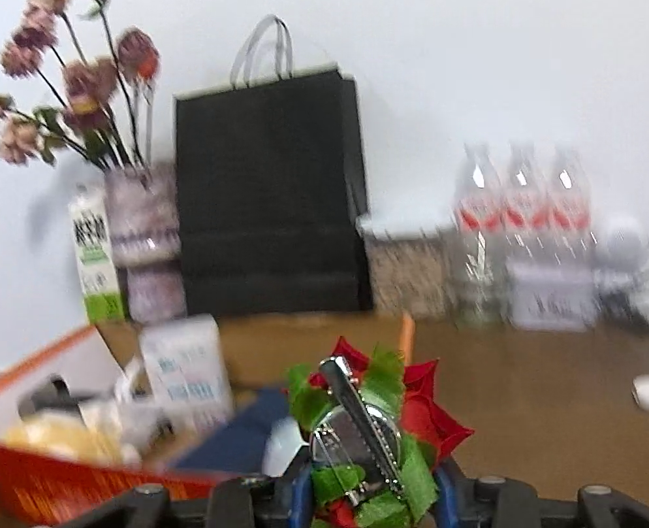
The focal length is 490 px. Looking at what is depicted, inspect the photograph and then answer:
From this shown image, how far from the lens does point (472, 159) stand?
0.633m

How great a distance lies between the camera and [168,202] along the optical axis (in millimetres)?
701

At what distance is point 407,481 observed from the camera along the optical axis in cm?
10.8

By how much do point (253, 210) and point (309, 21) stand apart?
0.312m

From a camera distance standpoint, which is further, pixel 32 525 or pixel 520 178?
pixel 520 178

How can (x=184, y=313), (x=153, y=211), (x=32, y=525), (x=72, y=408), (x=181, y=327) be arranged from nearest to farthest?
(x=32, y=525) → (x=72, y=408) → (x=181, y=327) → (x=153, y=211) → (x=184, y=313)

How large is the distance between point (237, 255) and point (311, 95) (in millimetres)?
236

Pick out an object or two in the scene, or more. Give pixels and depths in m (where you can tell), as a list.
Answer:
- water bottles [523, 211]
- red flower clip [373, 433]: 0.113 m

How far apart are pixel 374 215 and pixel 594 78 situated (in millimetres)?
390

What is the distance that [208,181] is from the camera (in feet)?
2.167

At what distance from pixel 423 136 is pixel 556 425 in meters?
0.465

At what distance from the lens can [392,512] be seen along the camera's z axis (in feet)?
0.348

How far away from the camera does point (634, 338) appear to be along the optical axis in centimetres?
47.9

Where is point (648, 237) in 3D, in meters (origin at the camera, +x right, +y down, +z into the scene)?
(0.440, -0.053, 0.563)

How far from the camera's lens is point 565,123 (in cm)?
61.5

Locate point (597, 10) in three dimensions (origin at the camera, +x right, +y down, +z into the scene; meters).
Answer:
(0.380, -0.394, 0.564)

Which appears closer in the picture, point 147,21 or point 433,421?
point 433,421

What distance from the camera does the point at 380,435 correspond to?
11.3 centimetres
